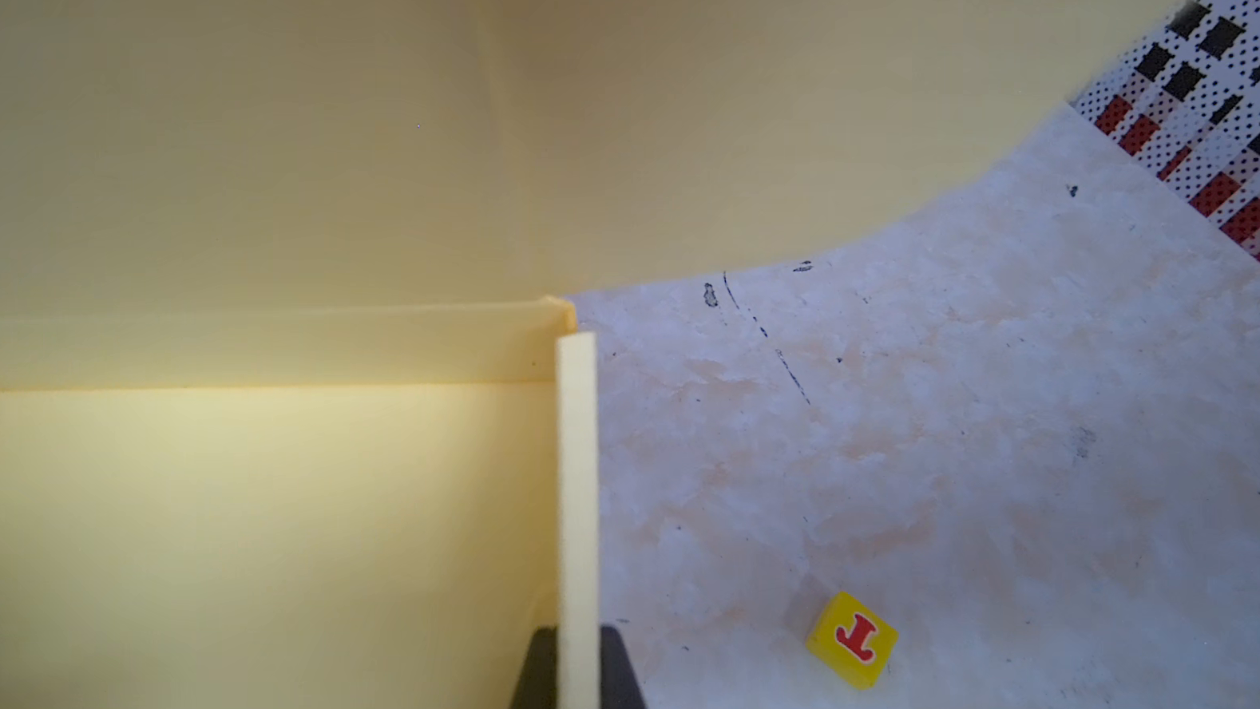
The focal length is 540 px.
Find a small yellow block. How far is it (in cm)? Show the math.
Location: (854, 636)
Endpoints: (832, 668), (873, 614)
Size in the image = sqrt((873 - 832)**2 + (668 - 614)**2) = 68 px
Physical size ~ 3.2 cm
Depth = focal length * physical size / size in the image = 540 * 3.2 / 68 = 25.4 cm
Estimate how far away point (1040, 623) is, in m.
0.273
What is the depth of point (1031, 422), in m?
0.329
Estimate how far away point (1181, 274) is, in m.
0.378
